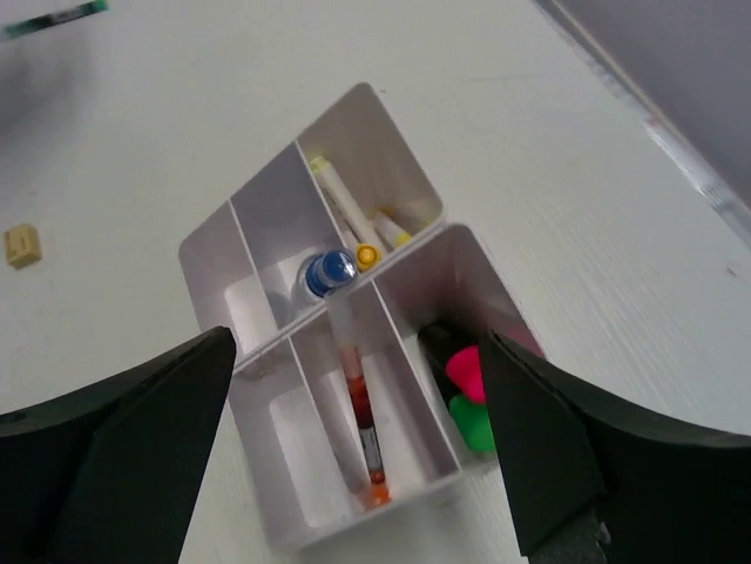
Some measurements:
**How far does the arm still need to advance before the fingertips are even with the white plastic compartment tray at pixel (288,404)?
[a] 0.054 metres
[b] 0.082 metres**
[a] 0.054 metres

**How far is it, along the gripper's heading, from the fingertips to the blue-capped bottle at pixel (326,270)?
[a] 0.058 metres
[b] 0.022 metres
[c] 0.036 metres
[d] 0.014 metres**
[a] 0.058 metres

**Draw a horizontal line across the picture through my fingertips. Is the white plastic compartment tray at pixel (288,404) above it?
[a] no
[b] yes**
[a] no

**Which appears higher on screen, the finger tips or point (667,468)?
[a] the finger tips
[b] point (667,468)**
[a] the finger tips

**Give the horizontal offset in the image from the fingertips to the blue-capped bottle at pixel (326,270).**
0.017 metres to the left

